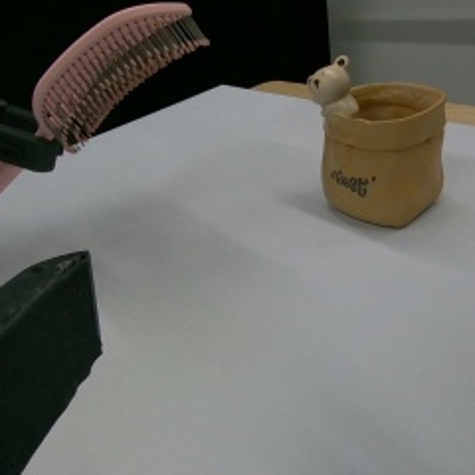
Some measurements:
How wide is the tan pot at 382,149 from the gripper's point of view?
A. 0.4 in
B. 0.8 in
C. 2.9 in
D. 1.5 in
C.
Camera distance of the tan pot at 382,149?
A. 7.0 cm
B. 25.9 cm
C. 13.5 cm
B.
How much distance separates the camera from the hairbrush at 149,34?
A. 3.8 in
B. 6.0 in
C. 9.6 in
C.
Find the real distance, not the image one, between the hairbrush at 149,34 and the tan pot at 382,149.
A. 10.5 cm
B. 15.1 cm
B.
